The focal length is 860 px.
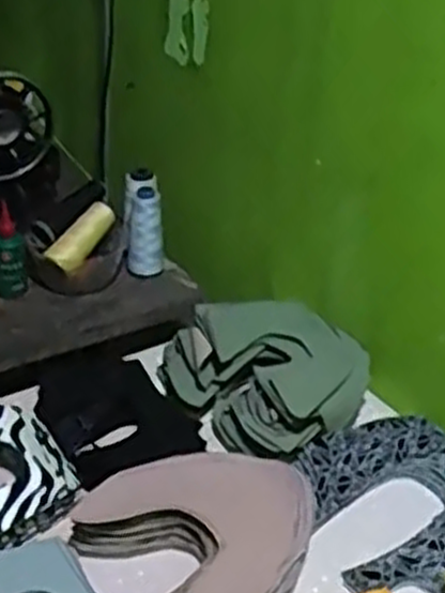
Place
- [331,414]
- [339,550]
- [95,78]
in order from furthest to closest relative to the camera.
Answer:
1. [95,78]
2. [331,414]
3. [339,550]

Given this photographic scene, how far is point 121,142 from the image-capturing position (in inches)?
47.17

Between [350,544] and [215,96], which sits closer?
[350,544]

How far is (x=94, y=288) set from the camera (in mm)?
1039

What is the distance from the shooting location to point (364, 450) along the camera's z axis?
80.1 cm

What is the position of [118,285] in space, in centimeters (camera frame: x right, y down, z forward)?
(-13.1, -1.4, 107.2)

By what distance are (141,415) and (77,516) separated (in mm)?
176

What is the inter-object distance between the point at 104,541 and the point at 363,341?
358mm

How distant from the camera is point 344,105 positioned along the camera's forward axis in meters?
0.826

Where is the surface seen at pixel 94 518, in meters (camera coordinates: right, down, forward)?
(-0.102, 0.178, 0.680)

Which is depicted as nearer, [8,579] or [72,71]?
[8,579]

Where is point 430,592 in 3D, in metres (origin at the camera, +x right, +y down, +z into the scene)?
(0.167, 0.238, 0.691)

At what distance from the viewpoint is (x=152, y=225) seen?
105.0 centimetres

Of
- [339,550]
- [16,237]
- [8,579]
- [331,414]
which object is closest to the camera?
[8,579]

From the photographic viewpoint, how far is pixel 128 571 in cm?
70.6

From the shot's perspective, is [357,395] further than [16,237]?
No

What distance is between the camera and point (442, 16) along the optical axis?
0.689 metres

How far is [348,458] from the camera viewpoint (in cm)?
79.0

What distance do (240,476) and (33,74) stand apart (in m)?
0.705

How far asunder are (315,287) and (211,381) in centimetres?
19.2

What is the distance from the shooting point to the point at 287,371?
0.819 metres

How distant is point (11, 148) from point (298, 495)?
1.922 ft

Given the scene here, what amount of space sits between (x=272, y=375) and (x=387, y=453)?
129mm
